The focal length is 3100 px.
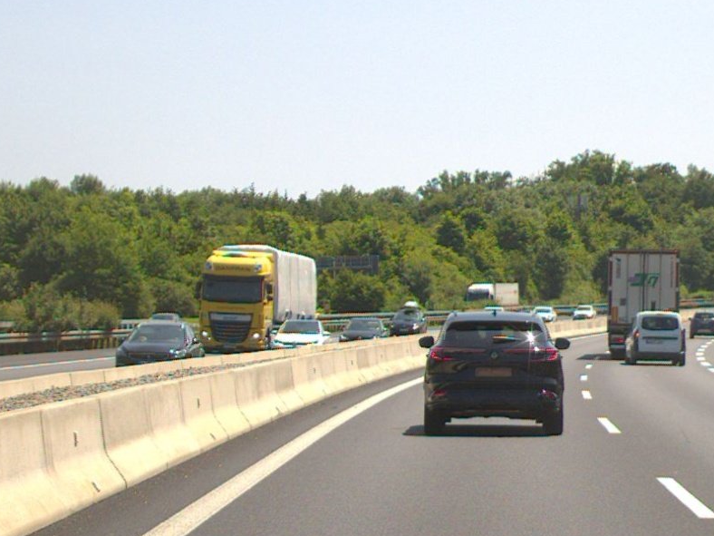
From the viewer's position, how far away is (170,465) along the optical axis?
28693mm

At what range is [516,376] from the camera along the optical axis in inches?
1510

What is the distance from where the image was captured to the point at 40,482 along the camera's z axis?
71.2 feet

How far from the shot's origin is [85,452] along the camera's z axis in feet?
79.2

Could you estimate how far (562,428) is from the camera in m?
42.2

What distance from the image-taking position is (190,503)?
81.3 feet

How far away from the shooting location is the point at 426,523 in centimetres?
2277

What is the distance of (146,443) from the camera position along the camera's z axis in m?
27.9
